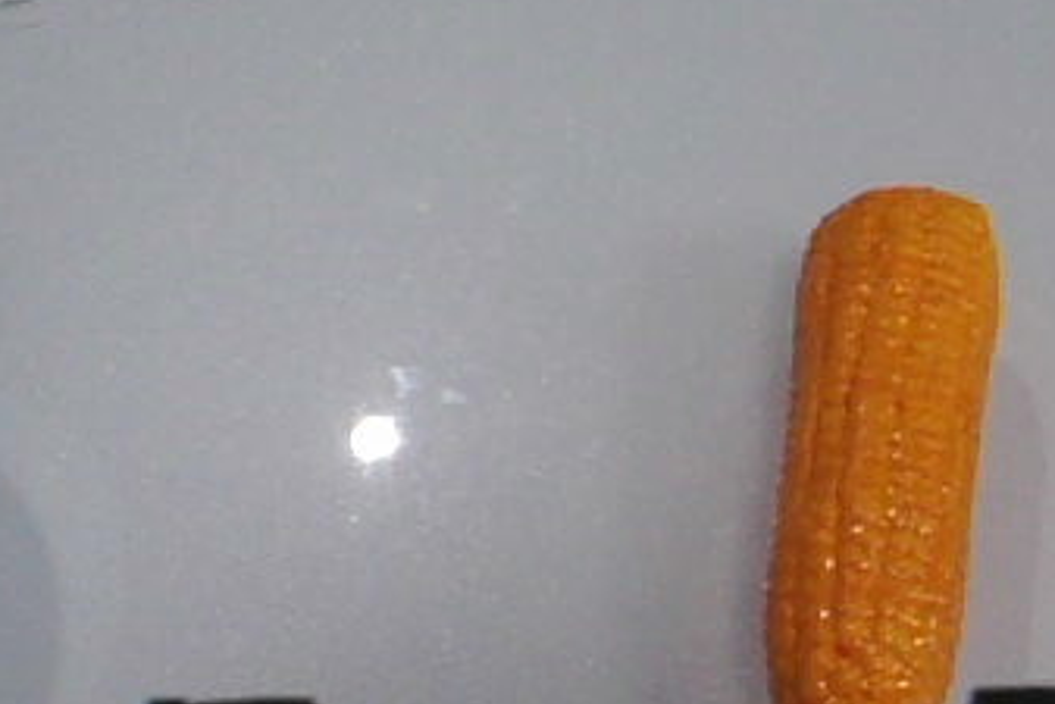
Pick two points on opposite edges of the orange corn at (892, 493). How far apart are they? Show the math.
Real size ≈ 3.7 cm
Edges: (785, 483), (972, 502)
Size in pixels = √((972 − 785)² + (502 − 483)²) = 188 px
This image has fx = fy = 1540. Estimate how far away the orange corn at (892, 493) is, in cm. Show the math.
Distance from the camera = focal length × real size / size in pixels = 1540 × 3.7 / 188 = 30.3 cm
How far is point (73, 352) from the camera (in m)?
0.381
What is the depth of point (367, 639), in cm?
33.6
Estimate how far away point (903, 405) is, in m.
0.311
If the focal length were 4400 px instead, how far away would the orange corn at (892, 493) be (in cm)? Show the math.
Distance from the camera = focal length × real size / size in pixels = 4400 × 3.7 / 188 = 86.6 cm
